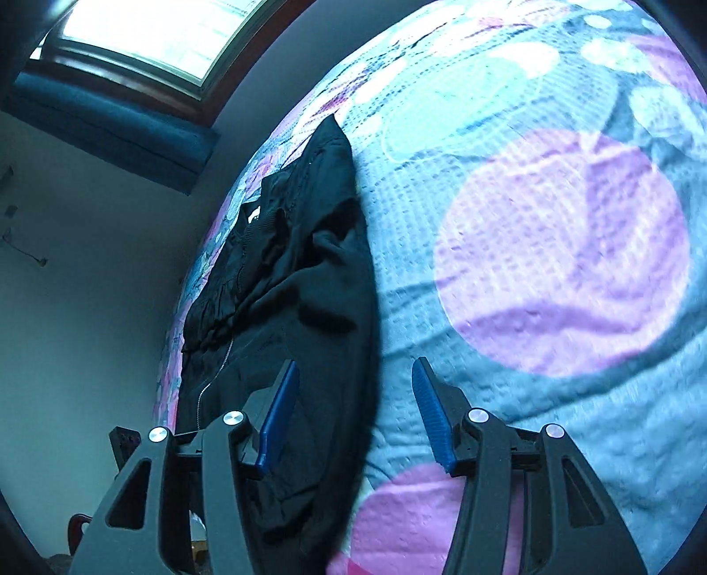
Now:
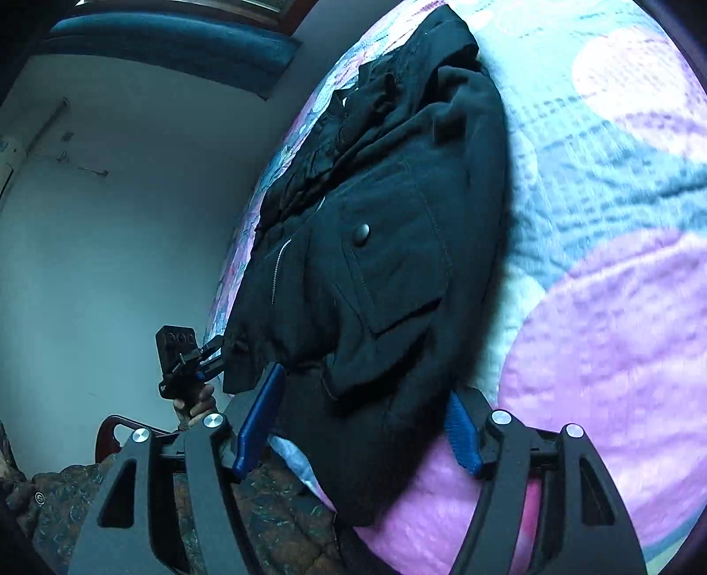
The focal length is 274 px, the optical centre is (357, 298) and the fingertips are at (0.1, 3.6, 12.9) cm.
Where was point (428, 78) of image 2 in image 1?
[304, 236]
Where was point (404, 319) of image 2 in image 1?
[297, 493]
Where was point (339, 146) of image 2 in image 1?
[237, 293]
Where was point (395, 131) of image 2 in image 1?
[277, 288]
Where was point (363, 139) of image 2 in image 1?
[255, 292]
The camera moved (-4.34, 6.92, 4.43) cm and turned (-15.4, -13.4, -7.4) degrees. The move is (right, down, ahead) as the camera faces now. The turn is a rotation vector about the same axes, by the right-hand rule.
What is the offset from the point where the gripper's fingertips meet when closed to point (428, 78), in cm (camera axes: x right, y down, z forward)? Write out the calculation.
Same point in image 1: (304, 236)
Lens distortion: too large to triangulate
Depth ≈ 17.4 cm
Right of the camera ≈ 6.2 cm
Down from the camera ≈ -19.0 cm
Offset = (right, down, depth) - fingertips = (6.2, -19.0, 17.4) - (0.1, 3.6, 12.9) = (6.1, -22.6, 4.5) cm
Between the fingers? no
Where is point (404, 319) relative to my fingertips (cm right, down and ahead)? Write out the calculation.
Same point in image 1: (297, 493)
Lens distortion: too large to triangulate
Depth ≈ 12.4 cm
Right of the camera = (x - centre x) · depth / focal length = (404 - 357) · 12.4 / 274 = 2.1 cm
Down from the camera = (y - centre y) · depth / focal length = (319 - 298) · 12.4 / 274 = 1.0 cm
Offset = (right, down, depth) - fingertips = (2.1, 1.0, 12.4) - (0.1, 3.6, 12.9) = (2.0, -2.6, -0.5) cm
Between the fingers? no
